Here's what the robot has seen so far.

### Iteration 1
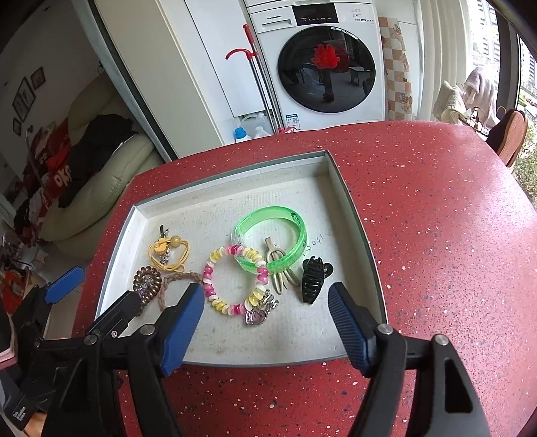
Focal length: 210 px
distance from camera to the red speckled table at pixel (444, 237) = 0.164 metres.
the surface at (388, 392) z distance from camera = 0.038 metres.
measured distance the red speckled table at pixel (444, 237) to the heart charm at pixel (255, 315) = 0.203 metres.
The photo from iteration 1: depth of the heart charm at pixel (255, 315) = 0.164 metres.

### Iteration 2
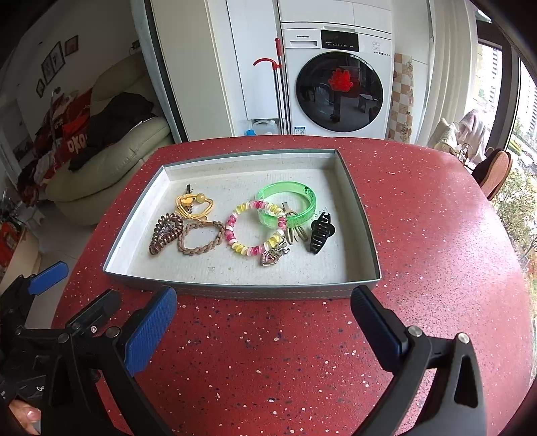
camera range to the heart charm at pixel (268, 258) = 0.207 metres.
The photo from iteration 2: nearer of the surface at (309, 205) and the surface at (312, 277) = The surface at (312, 277).
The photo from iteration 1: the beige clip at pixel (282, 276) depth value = 0.183 metres.
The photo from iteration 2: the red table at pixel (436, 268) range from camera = 0.172 metres.
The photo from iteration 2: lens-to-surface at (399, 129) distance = 0.976 metres.
